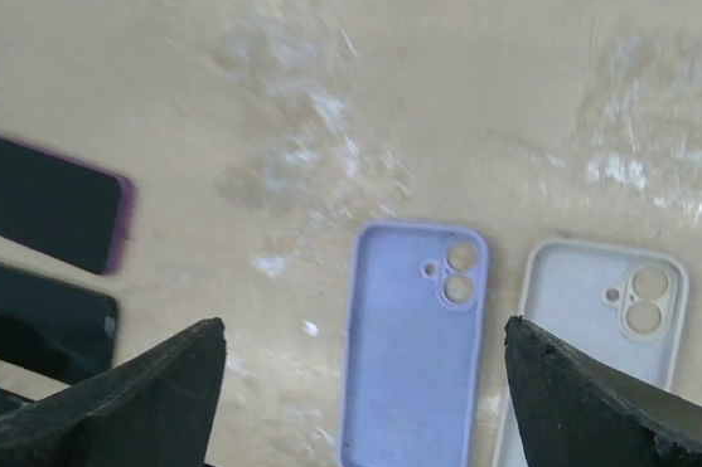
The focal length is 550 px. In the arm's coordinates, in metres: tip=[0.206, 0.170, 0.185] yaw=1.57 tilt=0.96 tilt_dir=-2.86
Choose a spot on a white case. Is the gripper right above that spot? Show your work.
White case: at (609, 336)
Going straight down, the gripper lands at: (470, 339)
Offset right in the picture ~ 0.070 m
Offset up in the picture ~ 0.002 m
Picture right, in the arm's axes = (cos(yaw), sin(yaw)) = (cos(1.57), sin(1.57)) = (0.001, 1.000)
Picture up, in the arm's axes = (-sin(yaw), cos(yaw)) = (-1.000, 0.001)
Move = offset right * picture right + offset up * picture up = 0.070 * (0.001, 1.000) + 0.002 * (-1.000, 0.001) = (-0.002, 0.070) m
Target = tip + move = (0.206, 0.170) + (-0.002, 0.070) = (0.204, 0.240) m
Distance to move = sqrt((-0.002)**2 + 0.070**2) = 0.070 m
Lined up (within 0.02 m)? 0.070 >= 0.02, so no
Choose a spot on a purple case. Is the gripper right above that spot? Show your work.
Purple case: at (411, 358)
Going straight down, the gripper lands at: (470, 339)
Offset right in the picture ~ -0.034 m
Offset up in the picture ~ -0.011 m
Picture right, in the arm's axes = (cos(yaw), sin(yaw)) = (cos(1.57), sin(1.57)) = (0.001, 1.000)
Picture up, in the arm's axes = (-sin(yaw), cos(yaw)) = (-1.000, 0.001)
Move = offset right * picture right + offset up * picture up = -0.034 * (0.001, 1.000) + (-0.011) * (-1.000, 0.001) = (0.011, -0.034) m
Target = tip + move = (0.206, 0.170) + (0.011, -0.034) = (0.217, 0.136) m
Distance to move = sqrt(0.011**2 + (-0.034)**2) = 0.036 m
Lined up (within 0.02 m)? 0.036 >= 0.02, so no
